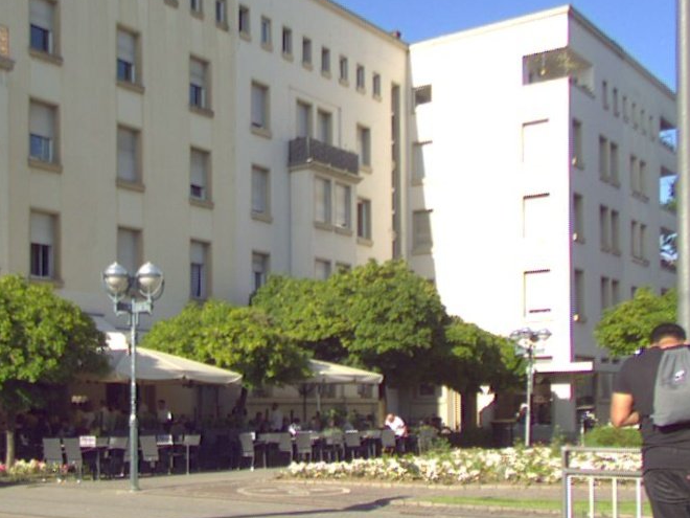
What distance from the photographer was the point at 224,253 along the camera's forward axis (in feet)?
128

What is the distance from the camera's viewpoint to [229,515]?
1334 cm

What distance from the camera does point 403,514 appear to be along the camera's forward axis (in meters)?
14.7

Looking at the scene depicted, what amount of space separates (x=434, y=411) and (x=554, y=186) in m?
11.1

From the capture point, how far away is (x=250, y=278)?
40.5m

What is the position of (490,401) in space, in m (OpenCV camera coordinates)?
(6.52, 6.36, 49.39)

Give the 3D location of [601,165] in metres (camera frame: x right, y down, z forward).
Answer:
(11.84, -4.11, 54.11)

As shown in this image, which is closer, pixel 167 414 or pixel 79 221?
pixel 167 414

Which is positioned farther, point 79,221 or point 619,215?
point 619,215

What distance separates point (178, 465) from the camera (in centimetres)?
2643

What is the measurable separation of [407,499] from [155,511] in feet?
13.8

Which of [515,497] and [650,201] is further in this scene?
[650,201]

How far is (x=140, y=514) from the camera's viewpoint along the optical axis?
1321 centimetres

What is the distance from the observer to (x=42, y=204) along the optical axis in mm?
31026

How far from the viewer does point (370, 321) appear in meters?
34.1

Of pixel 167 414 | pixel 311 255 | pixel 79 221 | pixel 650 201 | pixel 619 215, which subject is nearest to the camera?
pixel 167 414

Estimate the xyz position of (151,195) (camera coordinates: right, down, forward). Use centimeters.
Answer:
(-659, -217, 3569)

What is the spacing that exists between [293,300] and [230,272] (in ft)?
13.9

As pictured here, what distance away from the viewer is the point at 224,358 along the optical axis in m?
27.3

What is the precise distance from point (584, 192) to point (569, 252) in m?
3.60

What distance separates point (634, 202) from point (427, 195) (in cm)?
1180

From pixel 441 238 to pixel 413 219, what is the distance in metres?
1.85

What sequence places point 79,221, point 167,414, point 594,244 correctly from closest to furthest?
point 167,414, point 79,221, point 594,244
